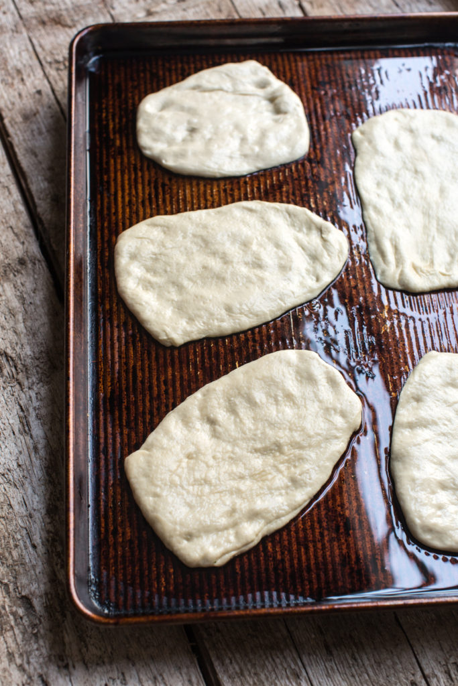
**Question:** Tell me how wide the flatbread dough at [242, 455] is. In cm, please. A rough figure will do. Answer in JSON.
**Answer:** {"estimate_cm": 9}

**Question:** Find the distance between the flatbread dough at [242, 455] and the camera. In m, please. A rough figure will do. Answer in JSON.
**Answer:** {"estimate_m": 0.52}

